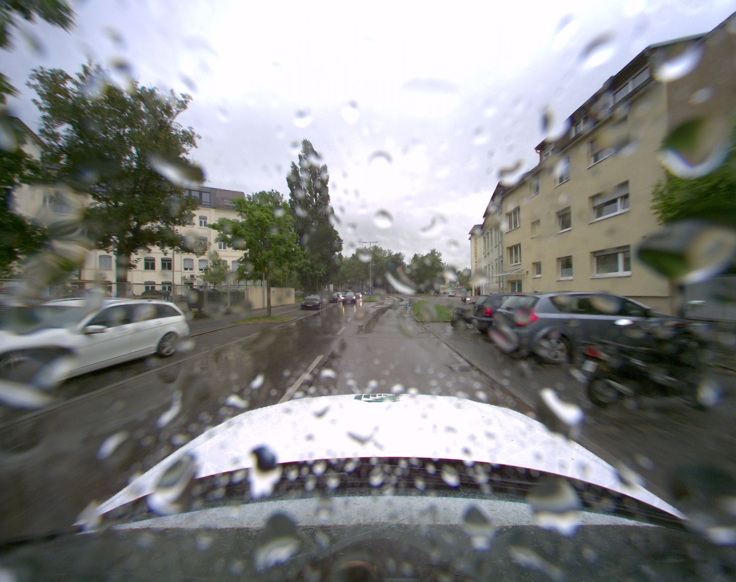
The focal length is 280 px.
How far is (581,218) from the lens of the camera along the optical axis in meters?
13.8

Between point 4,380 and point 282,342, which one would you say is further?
point 282,342

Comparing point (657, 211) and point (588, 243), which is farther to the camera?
point (588, 243)

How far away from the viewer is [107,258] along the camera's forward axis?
4035cm

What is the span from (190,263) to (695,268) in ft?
180

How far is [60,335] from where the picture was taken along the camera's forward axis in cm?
458

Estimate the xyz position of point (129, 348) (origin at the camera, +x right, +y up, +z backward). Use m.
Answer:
(-5.09, -1.21, -5.76)

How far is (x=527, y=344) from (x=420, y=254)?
70.2 metres

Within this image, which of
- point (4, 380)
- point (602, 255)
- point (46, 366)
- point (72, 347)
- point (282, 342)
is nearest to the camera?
point (4, 380)

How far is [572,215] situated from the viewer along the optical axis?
14.4 m

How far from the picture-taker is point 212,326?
40.9 feet

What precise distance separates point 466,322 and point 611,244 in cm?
754

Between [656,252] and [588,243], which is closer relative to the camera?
[656,252]

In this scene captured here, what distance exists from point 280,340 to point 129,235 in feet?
39.8

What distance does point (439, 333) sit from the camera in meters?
9.63

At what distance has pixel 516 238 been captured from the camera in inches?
799

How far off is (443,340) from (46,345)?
326 inches

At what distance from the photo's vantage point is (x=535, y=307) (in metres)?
5.75

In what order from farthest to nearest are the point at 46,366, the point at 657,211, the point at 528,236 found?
the point at 528,236 → the point at 657,211 → the point at 46,366

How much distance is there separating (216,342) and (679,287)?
52.4ft

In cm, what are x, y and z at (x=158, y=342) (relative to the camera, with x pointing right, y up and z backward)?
(-506, -123, -648)

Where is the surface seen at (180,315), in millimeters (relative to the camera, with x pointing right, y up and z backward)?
(-5102, -693, -7288)

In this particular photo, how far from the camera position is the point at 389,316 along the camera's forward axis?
16.3 metres
